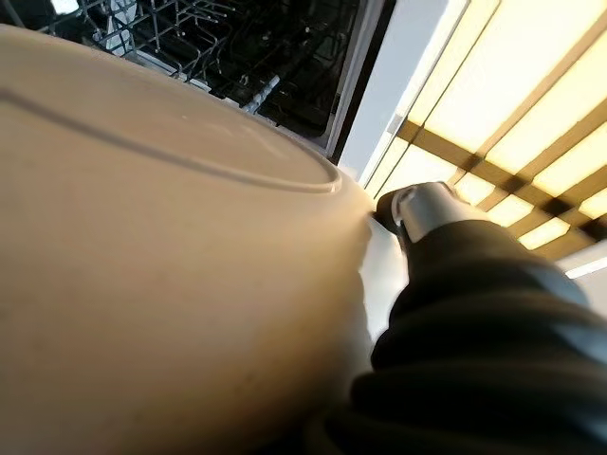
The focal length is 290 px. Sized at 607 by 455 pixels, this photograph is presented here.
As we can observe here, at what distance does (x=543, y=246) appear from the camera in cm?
96.8

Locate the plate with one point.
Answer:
[142,246]

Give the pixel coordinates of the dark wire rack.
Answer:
(256, 47)

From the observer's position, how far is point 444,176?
969mm

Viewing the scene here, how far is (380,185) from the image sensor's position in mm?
1122

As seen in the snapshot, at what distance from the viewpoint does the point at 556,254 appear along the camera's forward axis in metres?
0.962
